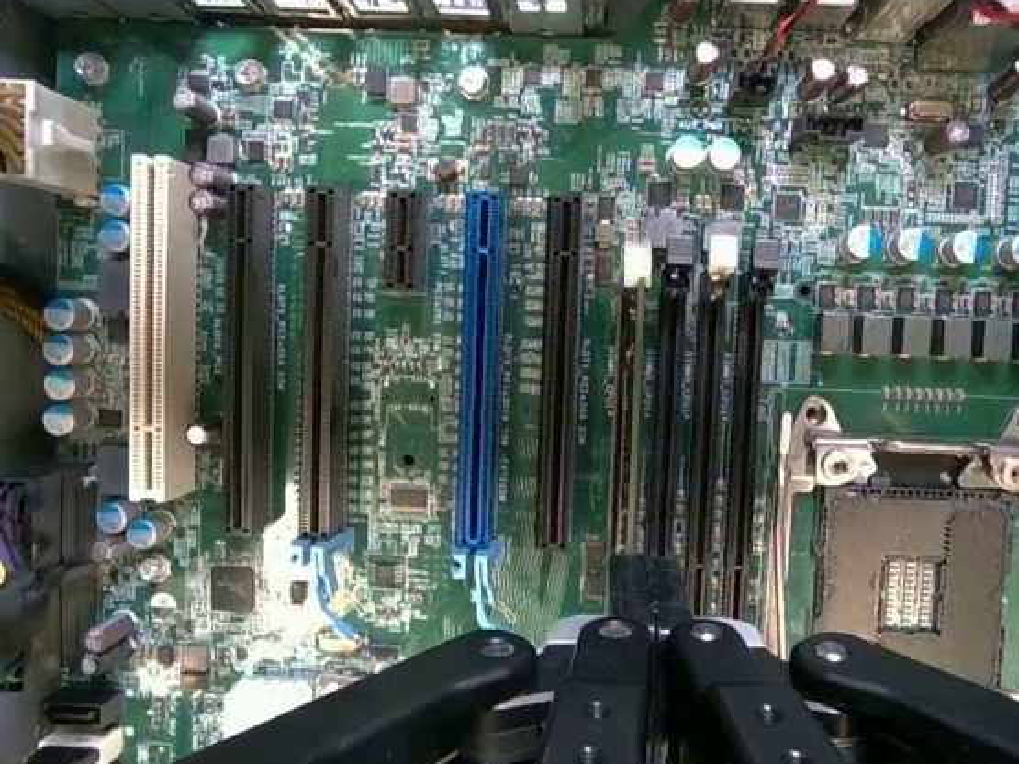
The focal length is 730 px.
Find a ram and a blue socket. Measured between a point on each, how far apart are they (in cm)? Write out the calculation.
Ram: pixel (630, 439), depth ≈ 18.7 cm
Blue socket: pixel (481, 366), depth ≈ 18.5 cm
Gap in the image plane ≈ 4.3 cm
Depth gap = 18.7 - 18.5 = 0.2 cm
Straight-line distance = √(gap in the image plane² + depth gap²) = √(4.3² + 0.2²) = 4.3 cm
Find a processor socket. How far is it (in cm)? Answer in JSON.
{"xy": [918, 550], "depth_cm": 19.0}
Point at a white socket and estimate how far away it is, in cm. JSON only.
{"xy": [162, 329], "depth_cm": 17.5}
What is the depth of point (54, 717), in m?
0.19
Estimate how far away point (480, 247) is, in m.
0.18
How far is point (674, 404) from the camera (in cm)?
18.7
